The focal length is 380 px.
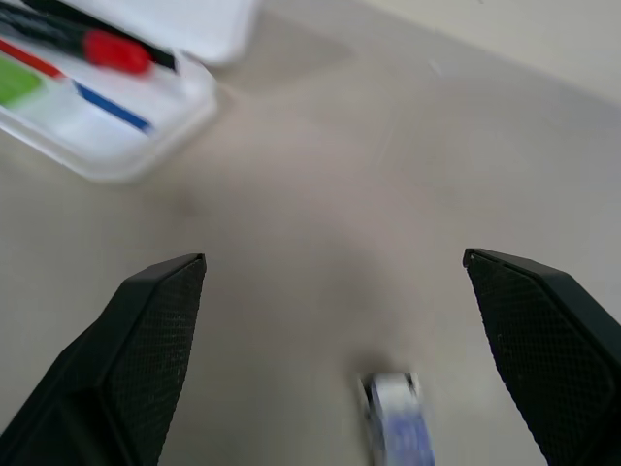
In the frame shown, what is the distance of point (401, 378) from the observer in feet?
0.409

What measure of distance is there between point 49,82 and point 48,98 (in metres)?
0.015

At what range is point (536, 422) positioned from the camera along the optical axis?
71mm

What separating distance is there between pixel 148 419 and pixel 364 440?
7.8 centimetres

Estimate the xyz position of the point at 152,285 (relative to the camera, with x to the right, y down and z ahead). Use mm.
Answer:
(-29, 10, 72)

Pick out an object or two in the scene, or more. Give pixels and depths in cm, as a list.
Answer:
- case (147, 146): 19.8 cm

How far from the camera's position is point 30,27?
237 millimetres

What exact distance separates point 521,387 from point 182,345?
0.071 meters

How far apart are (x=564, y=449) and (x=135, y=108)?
229 millimetres

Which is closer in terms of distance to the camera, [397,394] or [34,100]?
[397,394]

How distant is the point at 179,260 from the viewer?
0.300ft

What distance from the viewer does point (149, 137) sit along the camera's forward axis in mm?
201

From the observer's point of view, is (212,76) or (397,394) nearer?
(397,394)

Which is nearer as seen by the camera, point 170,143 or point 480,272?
point 480,272

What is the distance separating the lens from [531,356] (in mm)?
73

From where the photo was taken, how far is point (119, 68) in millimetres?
229

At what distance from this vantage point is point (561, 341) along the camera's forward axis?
0.214 feet

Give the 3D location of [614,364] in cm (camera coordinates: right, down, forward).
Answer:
(4.6, 2.0, 5.6)
